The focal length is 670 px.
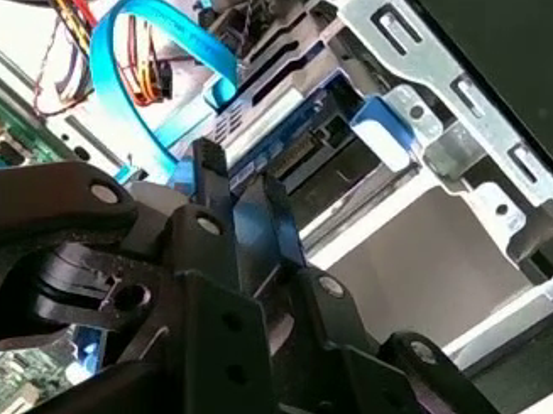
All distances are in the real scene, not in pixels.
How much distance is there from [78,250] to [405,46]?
0.289ft

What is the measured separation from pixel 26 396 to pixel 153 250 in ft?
0.974

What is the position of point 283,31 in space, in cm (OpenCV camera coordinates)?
(0.2, -6.6, 25.7)

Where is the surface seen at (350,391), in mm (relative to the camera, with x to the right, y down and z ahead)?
(10, 26, 93)

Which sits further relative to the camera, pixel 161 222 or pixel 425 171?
pixel 425 171

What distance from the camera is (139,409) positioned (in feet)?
0.256

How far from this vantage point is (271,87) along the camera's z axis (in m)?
0.213

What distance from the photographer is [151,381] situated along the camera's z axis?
0.273 ft

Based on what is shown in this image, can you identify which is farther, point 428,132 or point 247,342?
point 428,132

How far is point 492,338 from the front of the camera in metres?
0.186

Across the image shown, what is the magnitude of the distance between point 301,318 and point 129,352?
0.030 m

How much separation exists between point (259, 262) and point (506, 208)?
3.01 inches

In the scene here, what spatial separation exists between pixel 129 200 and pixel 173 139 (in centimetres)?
14.1

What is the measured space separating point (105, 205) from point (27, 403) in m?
0.302

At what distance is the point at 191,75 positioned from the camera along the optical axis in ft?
1.002

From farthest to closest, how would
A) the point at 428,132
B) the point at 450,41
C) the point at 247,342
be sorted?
the point at 428,132 → the point at 450,41 → the point at 247,342

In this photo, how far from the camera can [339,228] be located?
189 mm

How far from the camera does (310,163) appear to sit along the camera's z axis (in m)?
0.179

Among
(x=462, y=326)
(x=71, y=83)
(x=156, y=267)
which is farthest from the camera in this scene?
(x=71, y=83)

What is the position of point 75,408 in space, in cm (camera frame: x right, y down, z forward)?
(-2.3, 2.3, 7.4)

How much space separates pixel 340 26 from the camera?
19.9cm

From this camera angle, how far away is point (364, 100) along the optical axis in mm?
177

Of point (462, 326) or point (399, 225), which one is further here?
point (399, 225)
